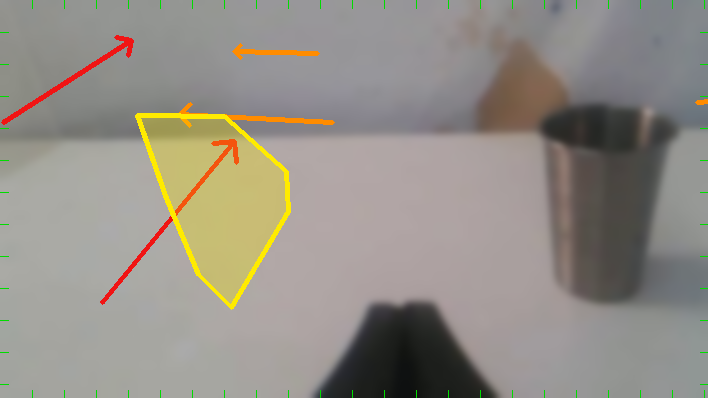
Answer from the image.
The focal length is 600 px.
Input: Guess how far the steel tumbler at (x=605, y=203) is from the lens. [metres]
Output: 0.389
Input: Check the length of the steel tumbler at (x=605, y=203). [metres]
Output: 0.138
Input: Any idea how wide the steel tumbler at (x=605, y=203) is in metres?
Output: 0.072
